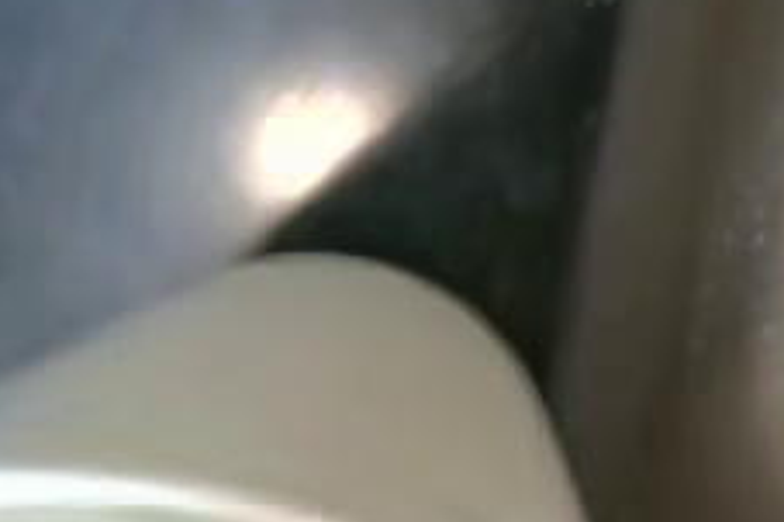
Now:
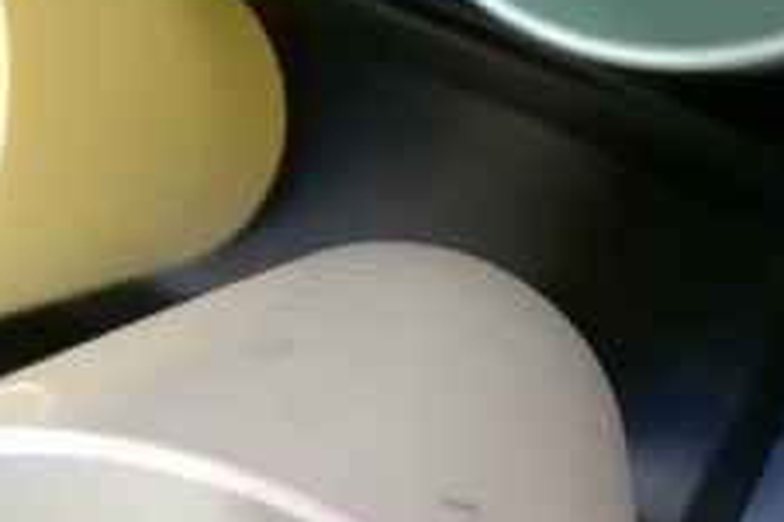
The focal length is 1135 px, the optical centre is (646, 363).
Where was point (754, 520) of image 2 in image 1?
out of view
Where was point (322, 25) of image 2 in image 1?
out of view
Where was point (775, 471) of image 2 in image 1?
out of view
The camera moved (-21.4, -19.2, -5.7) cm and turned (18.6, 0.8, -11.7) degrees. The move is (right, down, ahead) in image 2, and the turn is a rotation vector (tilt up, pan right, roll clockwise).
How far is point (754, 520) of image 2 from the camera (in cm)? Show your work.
In image 1: out of view, so can't triangulate
Depth by eye ≈ 19.2 cm
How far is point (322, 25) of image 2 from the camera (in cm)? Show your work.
In image 1: out of view, so can't triangulate
Depth by eye ≈ 19.1 cm
